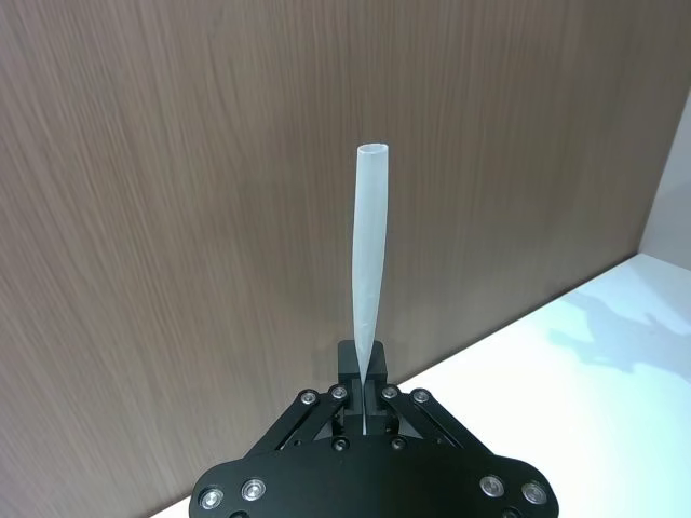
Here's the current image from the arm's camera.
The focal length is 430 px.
The extra depth of the spot at (193, 420) over the straw at pixel (368, 260) is 0.221 m.
The range from the camera to the spot at (393, 302) is 0.445 m.
The distance of the straw at pixel (368, 260) from the spot at (573, 75) is about 0.437 m.
From the viewpoint of this photo, the spot at (187, 48) is 0.248 m away.
